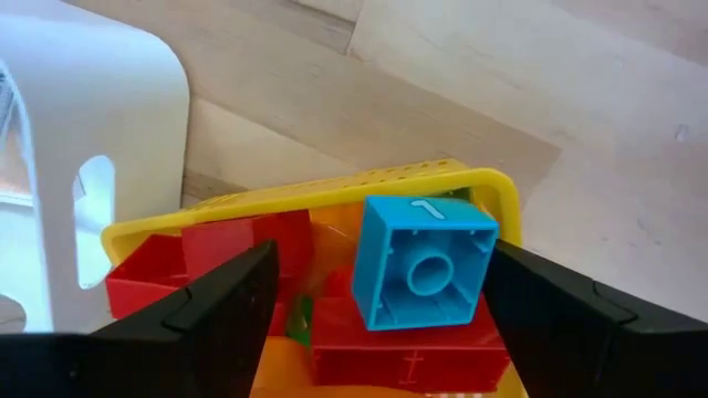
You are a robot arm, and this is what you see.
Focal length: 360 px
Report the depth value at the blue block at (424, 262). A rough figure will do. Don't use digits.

Ten centimetres

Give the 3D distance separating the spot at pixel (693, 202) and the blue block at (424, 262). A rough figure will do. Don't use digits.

Twelve centimetres

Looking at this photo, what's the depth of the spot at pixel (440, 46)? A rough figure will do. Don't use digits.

Fourteen centimetres

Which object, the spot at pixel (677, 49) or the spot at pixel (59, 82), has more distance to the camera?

The spot at pixel (677, 49)

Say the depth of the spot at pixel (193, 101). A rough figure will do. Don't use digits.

Seventeen centimetres

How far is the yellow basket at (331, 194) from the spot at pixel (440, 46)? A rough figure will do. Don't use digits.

Eight centimetres

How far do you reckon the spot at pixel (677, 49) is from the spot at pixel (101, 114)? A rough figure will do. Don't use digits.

Twenty centimetres

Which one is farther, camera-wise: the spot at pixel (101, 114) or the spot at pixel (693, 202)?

The spot at pixel (693, 202)

